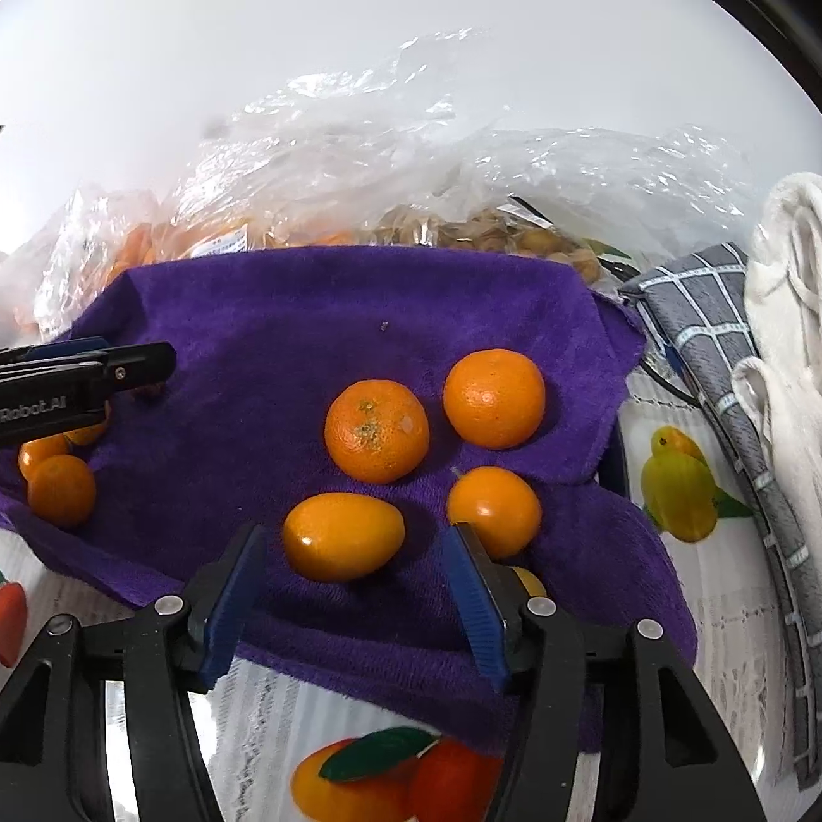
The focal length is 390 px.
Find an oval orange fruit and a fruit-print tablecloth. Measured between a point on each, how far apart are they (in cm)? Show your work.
Oval orange fruit: pixel (344, 536), depth ≈ 11.9 cm
Fruit-print tablecloth: pixel (676, 494), depth ≈ 13.4 cm
Difference across the image ≈ 15.3 cm
Depth difference = 13.4 - 11.9 = 1.5 cm
Total distance = sqrt(difference across the image^2 + depth difference^2) = sqrt(15.3^2 + 1.5^2) = 15.4 cm
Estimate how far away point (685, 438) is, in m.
0.15
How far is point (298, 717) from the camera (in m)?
0.11
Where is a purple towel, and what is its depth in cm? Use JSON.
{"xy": [322, 317], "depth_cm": 22.8}
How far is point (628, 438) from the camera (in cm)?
15.6
